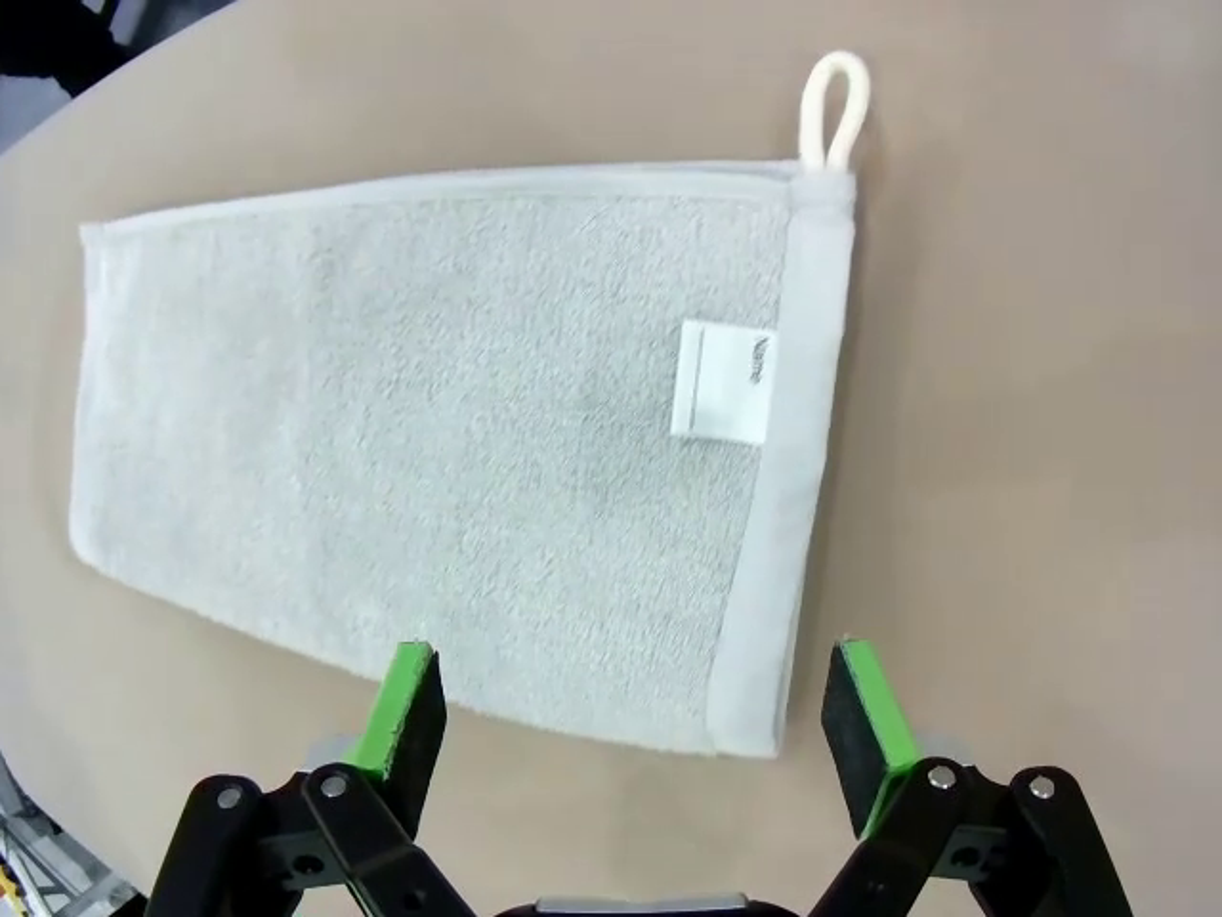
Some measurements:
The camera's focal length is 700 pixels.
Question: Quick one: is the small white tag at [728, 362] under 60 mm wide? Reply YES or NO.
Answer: YES

